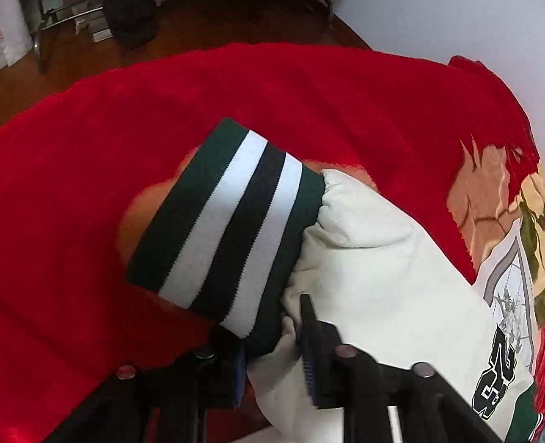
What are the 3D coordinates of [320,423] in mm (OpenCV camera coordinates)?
(20, 82, 81)

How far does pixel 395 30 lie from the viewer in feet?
2.862

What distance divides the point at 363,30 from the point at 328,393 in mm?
1534

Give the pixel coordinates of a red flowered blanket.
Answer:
(57, 222)

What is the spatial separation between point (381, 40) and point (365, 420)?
1.452 metres

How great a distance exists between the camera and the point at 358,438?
0.040 m

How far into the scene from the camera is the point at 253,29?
98.0 centimetres

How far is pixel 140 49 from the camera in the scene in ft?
2.560

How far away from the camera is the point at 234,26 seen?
95.0 centimetres

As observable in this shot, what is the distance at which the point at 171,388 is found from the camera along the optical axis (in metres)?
0.058

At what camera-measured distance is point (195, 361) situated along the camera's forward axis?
2.76 inches

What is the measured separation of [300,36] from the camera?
105.3 cm

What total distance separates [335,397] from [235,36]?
49.51 inches

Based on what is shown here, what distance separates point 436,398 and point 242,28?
133.6 centimetres

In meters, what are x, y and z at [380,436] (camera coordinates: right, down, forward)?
(0.025, 0.049, 0.040)
